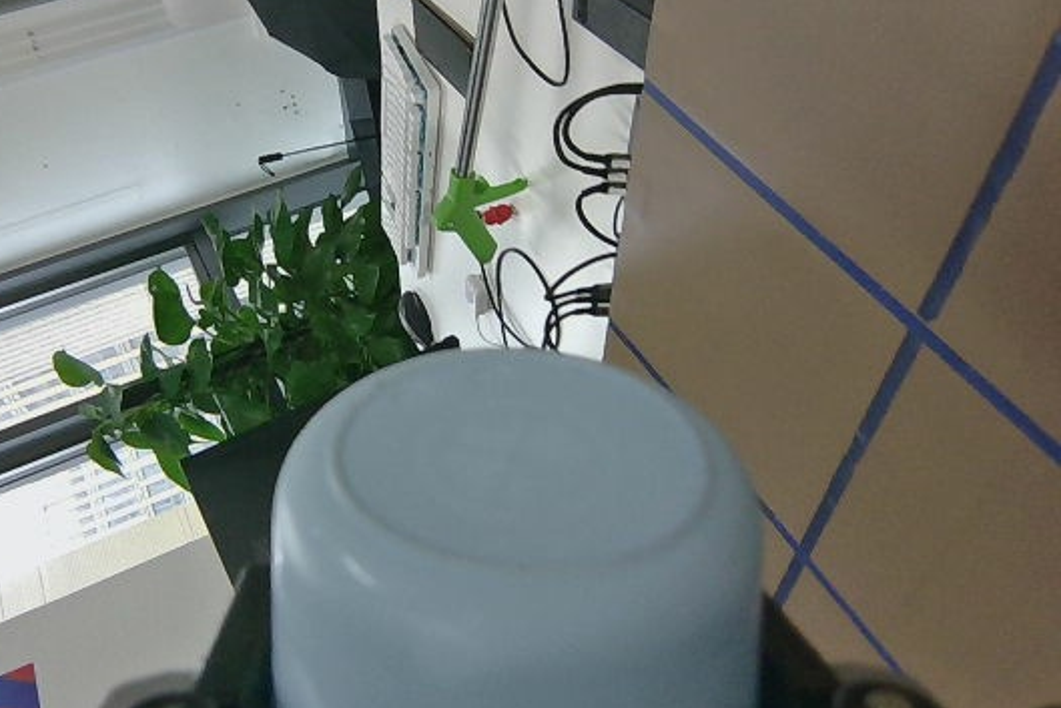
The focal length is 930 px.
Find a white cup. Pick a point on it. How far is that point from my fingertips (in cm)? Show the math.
Where the fingertips would meet: at (491, 602), depth ≈ 16.0 cm
White cup: at (520, 546), depth ≈ 10.4 cm
Forward = object depth − fingertip depth = 10.4 − 16.0 = -5.6 cm
Right of the fingertips ≈ -0.1 cm
Down from the fingertips ≈ -2.6 cm
Total distance = √(forward² + right² + down²) = √((-5.6)² + (-0.1)² + (-2.6)²) = 6.2 cm
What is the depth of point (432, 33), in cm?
111.9
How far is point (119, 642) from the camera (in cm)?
246.9
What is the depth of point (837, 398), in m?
0.551
